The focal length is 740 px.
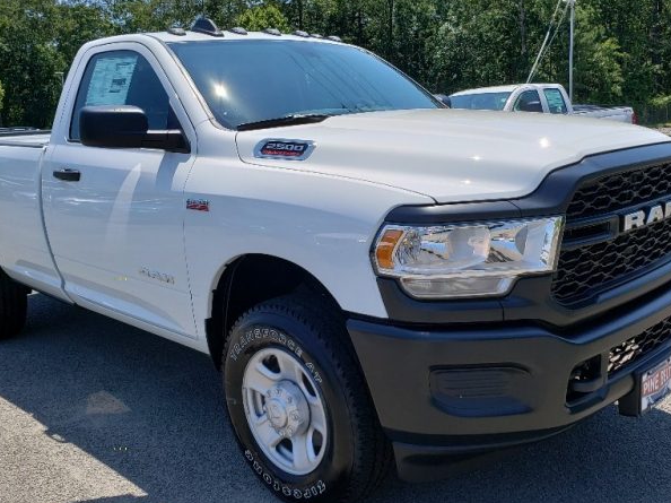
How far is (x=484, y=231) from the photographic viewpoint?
242cm

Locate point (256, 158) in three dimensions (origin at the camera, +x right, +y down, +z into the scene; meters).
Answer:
(-0.33, -0.39, 3.10)

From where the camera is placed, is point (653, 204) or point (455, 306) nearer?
point (455, 306)

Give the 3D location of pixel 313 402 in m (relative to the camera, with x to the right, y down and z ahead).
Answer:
(-0.08, 0.58, 2.88)

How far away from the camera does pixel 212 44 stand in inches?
154

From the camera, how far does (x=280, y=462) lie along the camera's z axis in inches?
121

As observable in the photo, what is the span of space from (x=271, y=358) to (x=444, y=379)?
880 millimetres

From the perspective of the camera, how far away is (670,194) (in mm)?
3049

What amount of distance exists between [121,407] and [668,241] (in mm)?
2985

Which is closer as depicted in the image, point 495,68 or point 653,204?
point 653,204

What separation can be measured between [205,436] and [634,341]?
2129 millimetres

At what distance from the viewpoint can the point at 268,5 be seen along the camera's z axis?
2086 inches

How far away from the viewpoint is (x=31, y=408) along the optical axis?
427 cm

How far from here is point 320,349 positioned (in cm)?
271

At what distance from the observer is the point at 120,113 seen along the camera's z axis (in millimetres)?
3250

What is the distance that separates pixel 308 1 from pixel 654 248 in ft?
175

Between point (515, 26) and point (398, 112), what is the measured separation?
46.8 metres

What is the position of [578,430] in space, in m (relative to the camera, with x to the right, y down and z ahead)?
(1.21, 0.88, 3.70)

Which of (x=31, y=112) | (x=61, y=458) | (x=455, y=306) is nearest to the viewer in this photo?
(x=455, y=306)

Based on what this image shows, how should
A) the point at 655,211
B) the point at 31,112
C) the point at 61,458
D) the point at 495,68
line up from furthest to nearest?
the point at 31,112
the point at 495,68
the point at 61,458
the point at 655,211

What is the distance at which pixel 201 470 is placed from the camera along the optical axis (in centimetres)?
346

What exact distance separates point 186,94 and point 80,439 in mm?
1842

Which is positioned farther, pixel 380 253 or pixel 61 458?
pixel 61 458
